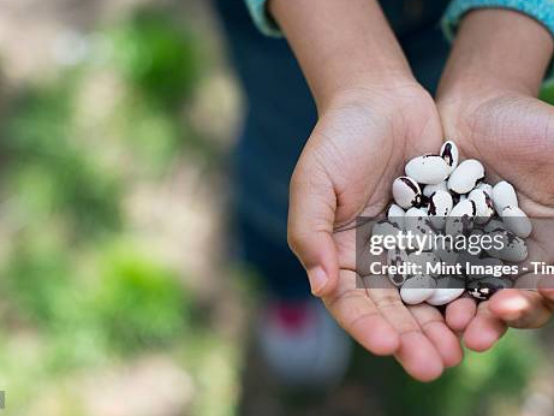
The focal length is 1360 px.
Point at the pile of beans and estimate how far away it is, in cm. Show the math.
Position in the image: (454, 215)
Endpoints: (444, 143), (471, 296)
Size in pixels = √((471 - 444)² + (296 - 143)²) = 155 px
Actual size ≈ 7.2 cm
Distance = focal length · actual size / size in pixels = 1360 · 7.2 / 155 = 63.2 cm
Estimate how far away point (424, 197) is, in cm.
63.2
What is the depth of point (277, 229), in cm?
86.9
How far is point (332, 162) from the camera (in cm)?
60.0
